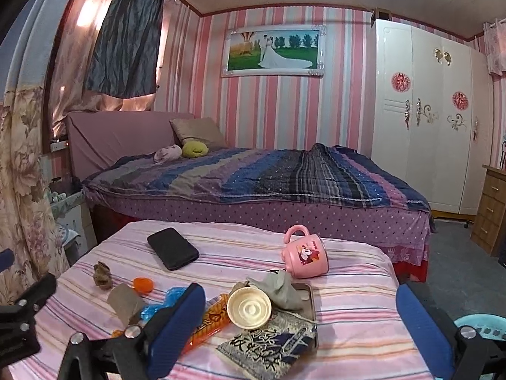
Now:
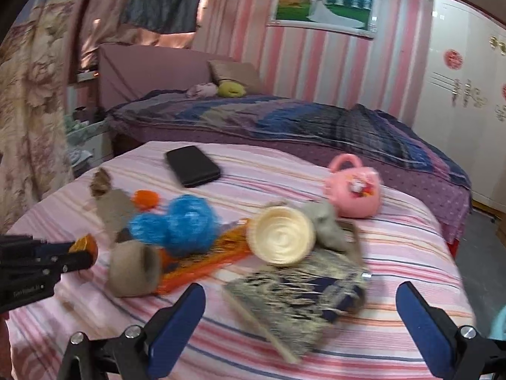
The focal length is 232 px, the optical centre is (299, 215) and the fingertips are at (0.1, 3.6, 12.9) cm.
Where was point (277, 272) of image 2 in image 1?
[251, 334]
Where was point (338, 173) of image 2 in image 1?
[290, 244]
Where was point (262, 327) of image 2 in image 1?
[245, 372]
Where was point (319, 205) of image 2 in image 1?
[277, 275]
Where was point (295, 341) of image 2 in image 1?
[268, 378]
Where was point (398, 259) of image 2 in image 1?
[345, 307]
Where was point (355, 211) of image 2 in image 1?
[308, 273]
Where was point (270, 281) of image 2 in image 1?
[246, 341]
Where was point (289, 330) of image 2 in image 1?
[264, 372]
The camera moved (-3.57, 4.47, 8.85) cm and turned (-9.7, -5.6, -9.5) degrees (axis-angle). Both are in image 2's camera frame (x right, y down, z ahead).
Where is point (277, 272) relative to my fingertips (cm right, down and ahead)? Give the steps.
Same point in image 1: (251, 334)
Lens distortion: too large to triangulate
Depth: about 21.0 cm
Right of the camera = (x - centre x) * depth / focal length = (277 - 299) * 21.0 / 232 = -2.0 cm
Down from the camera = (y - centre y) * depth / focal length = (272 - 215) * 21.0 / 232 = 5.2 cm
From the fingertips = (right, down, depth) - fingertips = (-2.0, 5.2, 21.0) - (0.1, 3.6, 12.9) = (-2.1, 1.6, 8.1) cm
Between the fingers? no
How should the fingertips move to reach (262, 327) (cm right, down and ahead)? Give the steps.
Same point in image 1: (245, 372)
Lens distortion: too large to triangulate
Depth: about 15.9 cm
Right of the camera: about -2.8 cm
Down from the camera: about 8.5 cm
From the fingertips = (right, down, depth) - fingertips = (-2.8, 8.5, 15.9) - (0.1, 3.6, 12.9) = (-2.9, 4.9, 3.0) cm
Between the fingers? no
